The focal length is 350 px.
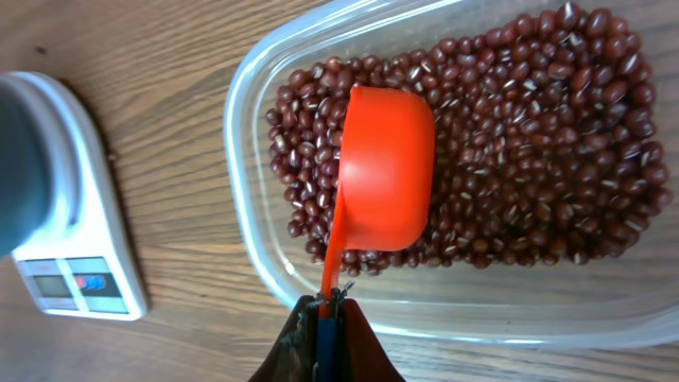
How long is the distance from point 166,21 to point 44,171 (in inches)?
5.46

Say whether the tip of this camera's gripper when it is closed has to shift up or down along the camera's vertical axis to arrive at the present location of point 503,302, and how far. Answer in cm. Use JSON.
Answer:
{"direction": "down", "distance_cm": 2.4}

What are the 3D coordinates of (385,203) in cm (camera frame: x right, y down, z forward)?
(1.6, 0.5, 11.3)

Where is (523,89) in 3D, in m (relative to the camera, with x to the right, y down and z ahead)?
(0.070, -0.037, 0.128)

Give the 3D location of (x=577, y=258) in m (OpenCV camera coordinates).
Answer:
(0.086, 0.025, 0.122)

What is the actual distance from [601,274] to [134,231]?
0.322 m

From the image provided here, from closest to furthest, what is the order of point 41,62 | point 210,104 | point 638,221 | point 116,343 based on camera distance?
1. point 638,221
2. point 210,104
3. point 41,62
4. point 116,343

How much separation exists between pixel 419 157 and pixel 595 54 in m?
0.067

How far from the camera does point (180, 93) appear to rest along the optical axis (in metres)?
0.241

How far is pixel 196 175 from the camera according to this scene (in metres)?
0.248

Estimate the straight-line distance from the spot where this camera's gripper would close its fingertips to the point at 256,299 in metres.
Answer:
0.168

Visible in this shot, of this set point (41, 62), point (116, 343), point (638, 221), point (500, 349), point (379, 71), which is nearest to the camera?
point (638, 221)

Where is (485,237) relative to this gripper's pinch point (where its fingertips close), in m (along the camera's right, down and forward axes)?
(0.060, -0.016, 0.044)

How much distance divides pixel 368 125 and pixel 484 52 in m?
0.056

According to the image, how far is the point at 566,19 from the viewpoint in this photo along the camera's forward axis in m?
0.111

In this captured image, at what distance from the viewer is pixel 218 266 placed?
0.257 m

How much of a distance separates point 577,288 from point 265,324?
0.193 meters

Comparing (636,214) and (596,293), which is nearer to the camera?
(636,214)

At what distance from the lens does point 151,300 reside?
0.977 feet

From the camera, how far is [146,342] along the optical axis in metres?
0.312

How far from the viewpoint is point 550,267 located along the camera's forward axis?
6.49 inches

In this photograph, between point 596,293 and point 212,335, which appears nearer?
point 596,293

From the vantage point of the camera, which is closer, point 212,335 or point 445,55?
point 445,55

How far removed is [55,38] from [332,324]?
35.1 cm

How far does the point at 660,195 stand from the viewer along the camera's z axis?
10.9cm

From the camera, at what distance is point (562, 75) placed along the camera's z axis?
12.0 centimetres

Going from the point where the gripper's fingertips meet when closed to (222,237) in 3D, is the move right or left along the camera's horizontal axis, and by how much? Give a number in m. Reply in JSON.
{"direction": "left", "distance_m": 0.083}
